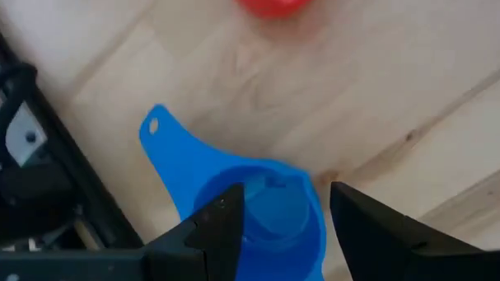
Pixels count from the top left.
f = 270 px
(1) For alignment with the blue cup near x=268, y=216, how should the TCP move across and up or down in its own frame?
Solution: 0.6 cm to the left / 5.0 cm down.
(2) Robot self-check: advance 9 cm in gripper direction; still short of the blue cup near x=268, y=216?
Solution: Nope.
